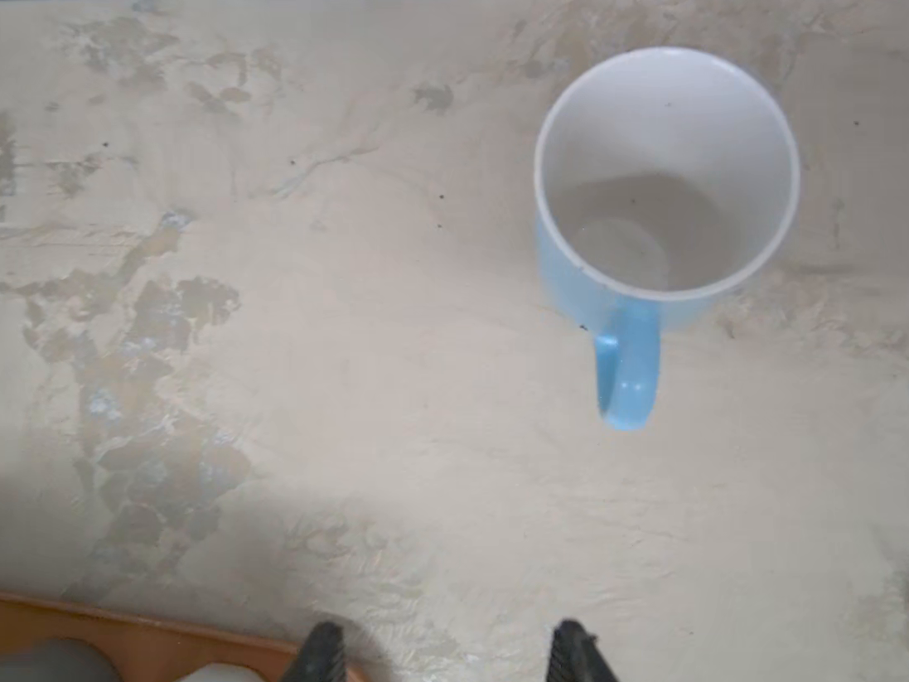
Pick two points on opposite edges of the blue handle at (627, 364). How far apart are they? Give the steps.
Real span ≈ 3.9 cm
Endpoints: (626, 304), (630, 429)
Apparent span = √((630 - 626)² + (429 - 304)²) = 125 px
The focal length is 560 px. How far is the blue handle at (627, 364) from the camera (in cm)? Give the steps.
Depth = focal length × real span / apparent span = 560 × 3.9 / 125 = 17.5 cm
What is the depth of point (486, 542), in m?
0.263
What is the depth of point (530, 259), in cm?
28.8
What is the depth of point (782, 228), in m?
0.170
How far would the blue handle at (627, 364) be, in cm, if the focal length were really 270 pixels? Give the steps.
Depth = focal length × real span / apparent span = 270 × 3.9 / 125 = 8.4 cm
